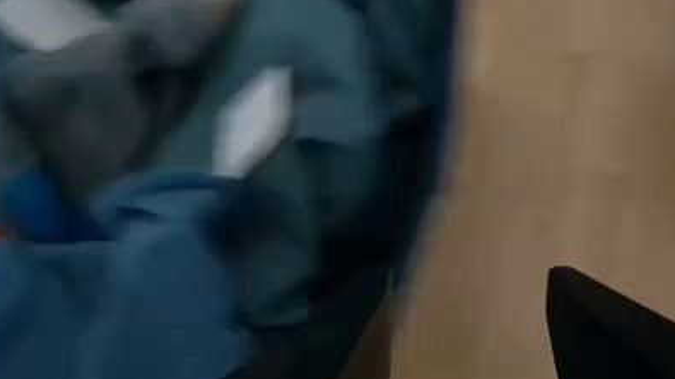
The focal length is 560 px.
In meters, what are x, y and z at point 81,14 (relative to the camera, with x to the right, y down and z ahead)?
(-0.116, -0.080, 0.273)

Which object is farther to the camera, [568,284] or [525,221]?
[525,221]

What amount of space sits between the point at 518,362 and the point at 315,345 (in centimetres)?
35.6

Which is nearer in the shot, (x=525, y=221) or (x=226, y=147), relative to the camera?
(x=226, y=147)

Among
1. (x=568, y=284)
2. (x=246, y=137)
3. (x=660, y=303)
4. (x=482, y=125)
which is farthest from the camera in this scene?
(x=482, y=125)

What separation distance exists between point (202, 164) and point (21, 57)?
0.101 metres

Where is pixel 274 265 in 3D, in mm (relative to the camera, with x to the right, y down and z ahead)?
(-24, 30, 222)

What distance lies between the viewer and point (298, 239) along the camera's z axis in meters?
0.223

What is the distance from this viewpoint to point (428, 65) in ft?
0.776

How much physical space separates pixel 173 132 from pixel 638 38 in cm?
37.6

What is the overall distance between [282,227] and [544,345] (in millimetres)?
254

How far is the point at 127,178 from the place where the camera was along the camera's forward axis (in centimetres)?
25.8

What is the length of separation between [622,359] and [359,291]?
4.2 centimetres

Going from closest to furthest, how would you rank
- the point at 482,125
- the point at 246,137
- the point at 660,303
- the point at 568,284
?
the point at 568,284, the point at 246,137, the point at 660,303, the point at 482,125

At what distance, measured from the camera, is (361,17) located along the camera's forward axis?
236 millimetres

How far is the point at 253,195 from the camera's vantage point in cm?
22.3

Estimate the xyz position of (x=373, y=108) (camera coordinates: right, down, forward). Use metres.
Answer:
(0.015, -0.032, 0.222)

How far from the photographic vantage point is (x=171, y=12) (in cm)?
25.2

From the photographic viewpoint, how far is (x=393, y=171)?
0.230 m

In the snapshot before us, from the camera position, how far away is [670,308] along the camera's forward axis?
1.201ft

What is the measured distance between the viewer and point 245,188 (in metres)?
0.220

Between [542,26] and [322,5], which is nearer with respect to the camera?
[322,5]

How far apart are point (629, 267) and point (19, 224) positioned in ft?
1.228
